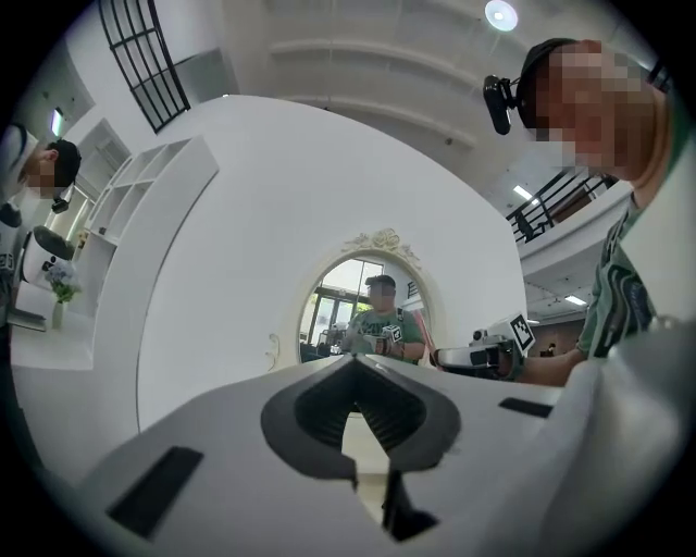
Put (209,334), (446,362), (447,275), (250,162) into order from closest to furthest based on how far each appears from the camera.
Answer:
(446,362) < (209,334) < (447,275) < (250,162)

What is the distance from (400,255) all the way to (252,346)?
59.8cm

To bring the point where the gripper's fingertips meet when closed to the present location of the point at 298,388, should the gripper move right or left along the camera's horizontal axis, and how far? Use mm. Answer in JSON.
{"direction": "left", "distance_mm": 30}

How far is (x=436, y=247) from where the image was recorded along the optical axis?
0.660 metres

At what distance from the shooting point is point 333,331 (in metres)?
0.536

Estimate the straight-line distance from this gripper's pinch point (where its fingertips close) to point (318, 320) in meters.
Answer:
0.449

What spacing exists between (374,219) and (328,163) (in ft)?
1.402

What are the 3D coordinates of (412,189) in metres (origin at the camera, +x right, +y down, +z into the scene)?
(0.325, -0.454, 0.764)

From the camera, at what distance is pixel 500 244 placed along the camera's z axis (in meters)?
0.754

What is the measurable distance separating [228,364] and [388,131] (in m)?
5.037

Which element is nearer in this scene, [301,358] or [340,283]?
[301,358]

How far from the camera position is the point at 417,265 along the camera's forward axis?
0.582 m

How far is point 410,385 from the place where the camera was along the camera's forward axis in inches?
2.37

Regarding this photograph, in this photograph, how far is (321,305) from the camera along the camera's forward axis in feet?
1.805

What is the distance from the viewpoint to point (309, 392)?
0.061 metres

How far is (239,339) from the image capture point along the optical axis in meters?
0.464

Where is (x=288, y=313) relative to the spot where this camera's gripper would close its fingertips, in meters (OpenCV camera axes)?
(-0.200, 0.062, 0.381)

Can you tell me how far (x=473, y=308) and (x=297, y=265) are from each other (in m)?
0.729

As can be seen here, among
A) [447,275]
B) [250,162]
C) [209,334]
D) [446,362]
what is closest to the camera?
[446,362]

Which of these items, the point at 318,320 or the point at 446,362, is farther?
the point at 318,320

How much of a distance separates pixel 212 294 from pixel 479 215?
1.370 metres

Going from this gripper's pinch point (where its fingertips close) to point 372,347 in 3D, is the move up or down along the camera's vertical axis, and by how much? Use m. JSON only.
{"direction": "down", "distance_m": 0.187}

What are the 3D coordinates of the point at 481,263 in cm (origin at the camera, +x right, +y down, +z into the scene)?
(63.9, -6.5, 67.6)

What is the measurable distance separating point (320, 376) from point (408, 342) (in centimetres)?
54.8

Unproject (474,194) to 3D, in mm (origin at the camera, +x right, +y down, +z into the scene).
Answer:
(818, -546, 860)

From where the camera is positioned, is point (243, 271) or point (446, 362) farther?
point (243, 271)

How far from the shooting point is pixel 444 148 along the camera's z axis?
10.354 ft
